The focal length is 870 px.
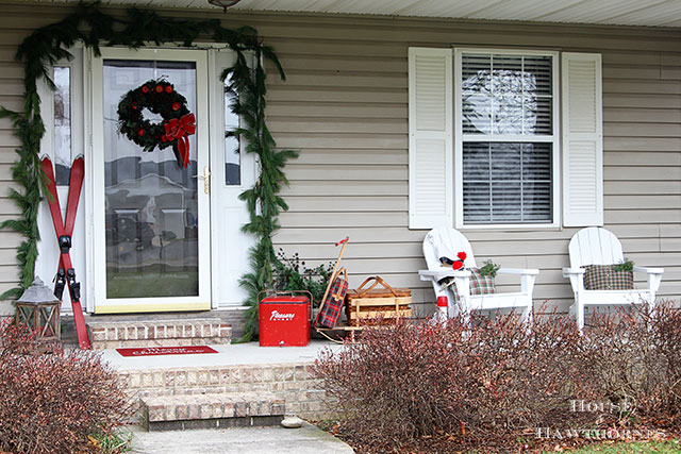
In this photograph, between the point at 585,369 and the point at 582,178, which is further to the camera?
the point at 582,178

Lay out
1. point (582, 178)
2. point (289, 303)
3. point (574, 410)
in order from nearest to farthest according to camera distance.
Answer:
1. point (574, 410)
2. point (289, 303)
3. point (582, 178)

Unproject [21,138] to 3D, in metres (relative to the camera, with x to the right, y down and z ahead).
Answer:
(-2.20, -0.61, 6.00)

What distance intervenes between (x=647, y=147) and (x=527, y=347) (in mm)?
3299

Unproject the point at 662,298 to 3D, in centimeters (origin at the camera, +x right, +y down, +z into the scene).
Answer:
(265, 59, 716)

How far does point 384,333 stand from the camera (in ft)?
14.7

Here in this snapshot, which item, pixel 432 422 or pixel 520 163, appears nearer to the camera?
pixel 432 422

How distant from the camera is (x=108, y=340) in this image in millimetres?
5902

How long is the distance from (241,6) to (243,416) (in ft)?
10.1

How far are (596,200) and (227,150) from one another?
3.01 metres

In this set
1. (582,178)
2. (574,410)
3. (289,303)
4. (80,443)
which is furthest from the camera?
(582,178)

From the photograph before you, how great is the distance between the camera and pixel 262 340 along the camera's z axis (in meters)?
6.02

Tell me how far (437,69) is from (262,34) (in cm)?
139

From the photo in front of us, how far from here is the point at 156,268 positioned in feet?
20.6

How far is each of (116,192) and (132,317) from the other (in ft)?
2.94

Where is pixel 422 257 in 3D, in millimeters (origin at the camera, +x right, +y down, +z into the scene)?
(642, 240, 6766)

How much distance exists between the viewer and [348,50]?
260 inches

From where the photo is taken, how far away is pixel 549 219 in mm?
7051

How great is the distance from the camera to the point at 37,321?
5504 millimetres

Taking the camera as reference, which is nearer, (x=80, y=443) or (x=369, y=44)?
(x=80, y=443)

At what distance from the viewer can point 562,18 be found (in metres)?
6.83

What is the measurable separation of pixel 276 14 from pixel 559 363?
133 inches

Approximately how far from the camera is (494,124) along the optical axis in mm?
6934
